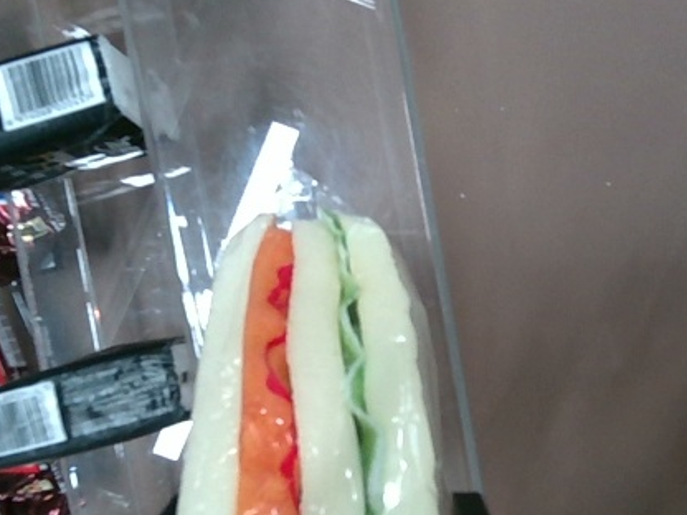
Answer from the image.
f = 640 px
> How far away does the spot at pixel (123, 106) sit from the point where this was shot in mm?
205 mm.
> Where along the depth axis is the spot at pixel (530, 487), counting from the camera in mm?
It's 323 mm away.
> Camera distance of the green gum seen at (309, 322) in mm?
I don't see the green gum anywhere in the frame.
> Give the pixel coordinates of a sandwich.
(316, 463)
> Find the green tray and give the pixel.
I can't find the green tray in this picture.
